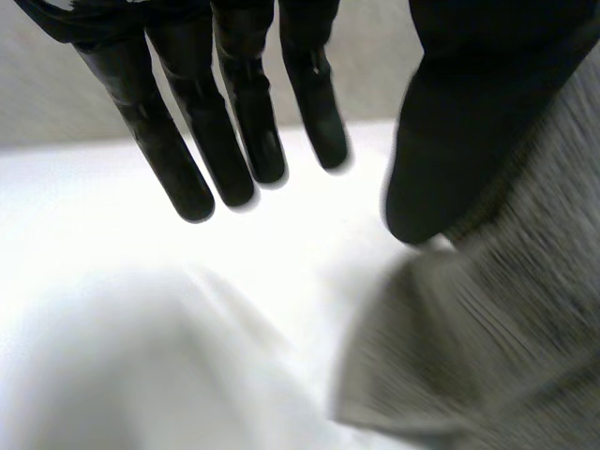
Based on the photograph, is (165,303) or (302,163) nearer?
(165,303)

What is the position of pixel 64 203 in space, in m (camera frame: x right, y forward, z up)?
(-0.284, 0.438, 0.029)

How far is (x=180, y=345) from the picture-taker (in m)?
0.339

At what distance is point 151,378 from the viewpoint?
313 mm

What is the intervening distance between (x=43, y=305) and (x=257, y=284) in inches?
7.99

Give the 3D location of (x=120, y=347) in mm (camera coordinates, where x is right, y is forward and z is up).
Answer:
(-161, 327, -107)

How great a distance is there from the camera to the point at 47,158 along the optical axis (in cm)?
51.1

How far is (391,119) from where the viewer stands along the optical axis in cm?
92.3

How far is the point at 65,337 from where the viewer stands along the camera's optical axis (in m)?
0.324

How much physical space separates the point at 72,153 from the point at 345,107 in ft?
1.803

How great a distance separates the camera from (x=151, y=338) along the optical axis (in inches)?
13.30

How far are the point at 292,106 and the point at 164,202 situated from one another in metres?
0.381

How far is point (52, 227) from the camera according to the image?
1.335ft

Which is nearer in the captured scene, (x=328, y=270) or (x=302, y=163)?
(x=328, y=270)

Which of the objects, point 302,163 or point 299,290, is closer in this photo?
point 299,290

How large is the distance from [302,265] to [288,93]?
17.06 inches

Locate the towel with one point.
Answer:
(487,356)

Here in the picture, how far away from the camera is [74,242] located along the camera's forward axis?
0.399 meters
